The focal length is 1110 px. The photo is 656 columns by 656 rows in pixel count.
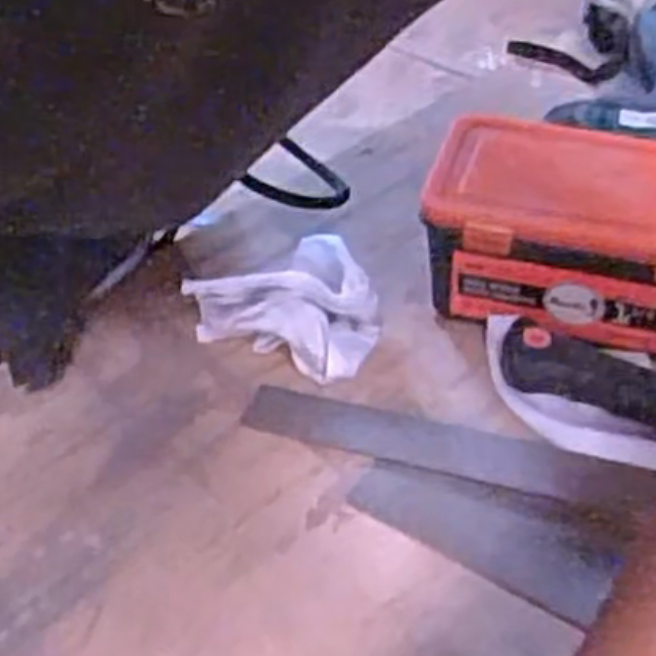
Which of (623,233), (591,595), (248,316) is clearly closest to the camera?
(591,595)

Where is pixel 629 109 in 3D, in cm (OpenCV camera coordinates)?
(15.0, -10.8, 54.8)

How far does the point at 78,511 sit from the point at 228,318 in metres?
0.110

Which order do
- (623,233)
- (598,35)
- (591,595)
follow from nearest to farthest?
(591,595)
(623,233)
(598,35)

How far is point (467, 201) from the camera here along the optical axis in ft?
1.553

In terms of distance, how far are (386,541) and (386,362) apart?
9.5cm

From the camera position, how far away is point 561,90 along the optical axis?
0.655 metres

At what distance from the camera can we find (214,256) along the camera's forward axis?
54.6cm

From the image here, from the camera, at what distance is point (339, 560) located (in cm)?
42.4

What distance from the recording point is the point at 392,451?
0.460 m

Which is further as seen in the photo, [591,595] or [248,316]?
[248,316]

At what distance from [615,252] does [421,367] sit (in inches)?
3.95

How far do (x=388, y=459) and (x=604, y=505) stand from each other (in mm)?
87

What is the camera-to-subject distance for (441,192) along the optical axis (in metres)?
0.480

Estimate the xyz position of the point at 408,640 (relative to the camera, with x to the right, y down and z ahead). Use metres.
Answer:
(0.029, 0.111, 0.399)

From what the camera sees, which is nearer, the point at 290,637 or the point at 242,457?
the point at 290,637

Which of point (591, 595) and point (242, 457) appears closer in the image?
point (591, 595)

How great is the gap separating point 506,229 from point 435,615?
0.160m

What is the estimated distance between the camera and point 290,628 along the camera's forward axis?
0.405 meters

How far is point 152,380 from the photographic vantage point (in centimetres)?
49.3

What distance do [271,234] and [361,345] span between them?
0.320 ft

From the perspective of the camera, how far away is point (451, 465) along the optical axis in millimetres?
453

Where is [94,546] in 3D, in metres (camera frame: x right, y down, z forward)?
(-0.089, 0.083, 0.428)
